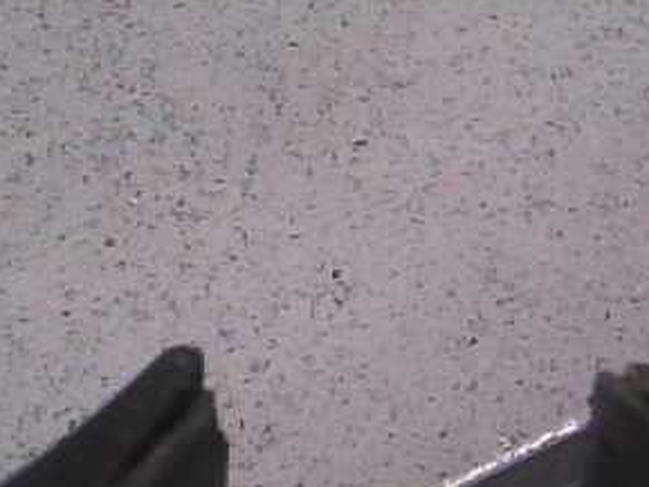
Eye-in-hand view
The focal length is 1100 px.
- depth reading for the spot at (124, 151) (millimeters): 312
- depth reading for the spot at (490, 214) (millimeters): 297
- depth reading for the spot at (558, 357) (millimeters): 276
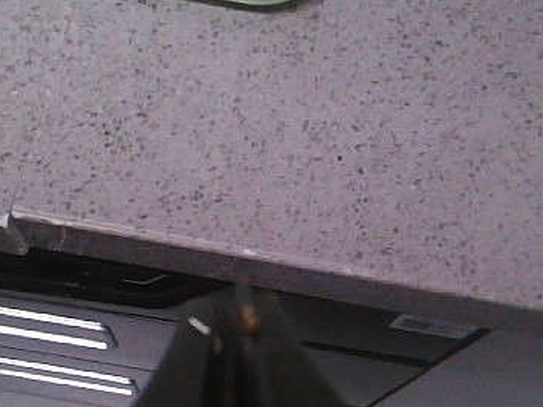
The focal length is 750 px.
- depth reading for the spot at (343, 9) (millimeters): 344
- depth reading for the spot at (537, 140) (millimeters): 328
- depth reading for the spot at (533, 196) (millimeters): 318
